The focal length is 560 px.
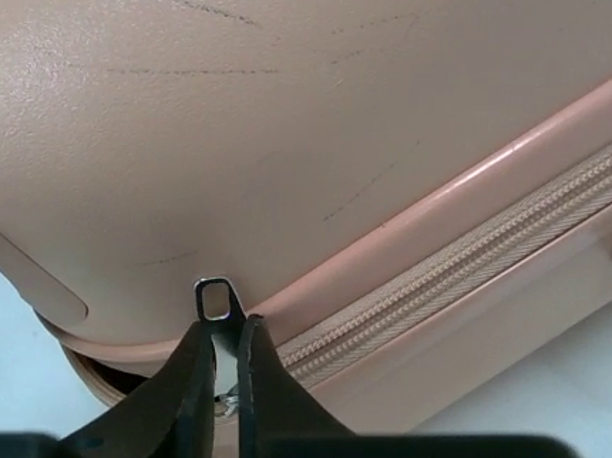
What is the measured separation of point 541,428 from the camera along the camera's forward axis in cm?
23.4

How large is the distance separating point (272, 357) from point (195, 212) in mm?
42

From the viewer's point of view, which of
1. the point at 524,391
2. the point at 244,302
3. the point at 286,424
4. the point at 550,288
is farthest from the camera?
the point at 524,391

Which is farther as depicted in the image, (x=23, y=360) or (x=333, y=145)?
(x=23, y=360)

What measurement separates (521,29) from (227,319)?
0.099 m

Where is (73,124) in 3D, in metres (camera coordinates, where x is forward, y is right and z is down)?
(0.125, -0.053, -0.024)

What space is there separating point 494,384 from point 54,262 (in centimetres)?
19.5

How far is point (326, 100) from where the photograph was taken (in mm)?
132

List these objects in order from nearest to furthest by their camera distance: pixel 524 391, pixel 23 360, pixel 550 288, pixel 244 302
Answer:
pixel 244 302, pixel 550 288, pixel 524 391, pixel 23 360

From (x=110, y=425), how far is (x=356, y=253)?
87 mm

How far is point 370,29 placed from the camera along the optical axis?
13.1 centimetres

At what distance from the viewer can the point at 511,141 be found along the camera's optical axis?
15.0cm

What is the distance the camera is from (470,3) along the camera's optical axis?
134 mm

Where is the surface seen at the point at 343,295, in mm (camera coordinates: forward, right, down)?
(153, 10, 18)

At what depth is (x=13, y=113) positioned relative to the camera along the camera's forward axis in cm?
12.4

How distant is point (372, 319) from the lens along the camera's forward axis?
15.6 cm

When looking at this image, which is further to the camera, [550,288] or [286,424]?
[550,288]

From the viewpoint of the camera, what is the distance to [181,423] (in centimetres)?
7.8

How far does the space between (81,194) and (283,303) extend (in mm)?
59

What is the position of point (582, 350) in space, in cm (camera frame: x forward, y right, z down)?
(24.8, 11.8, 5.2)

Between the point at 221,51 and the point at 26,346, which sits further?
the point at 26,346

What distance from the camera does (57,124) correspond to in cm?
12.5

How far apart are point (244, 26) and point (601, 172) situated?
10.5 centimetres
